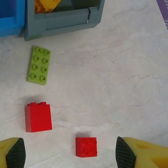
* **end effector lateral offset to the green brick at pixel column 39, row 64:** 5.0 cm to the left.
* **required lateral move for the small red brick at pixel column 86, row 146:** Right.
* **remaining stroke from the gripper tips to the small red brick at pixel column 86, row 146:** 15.5 cm.
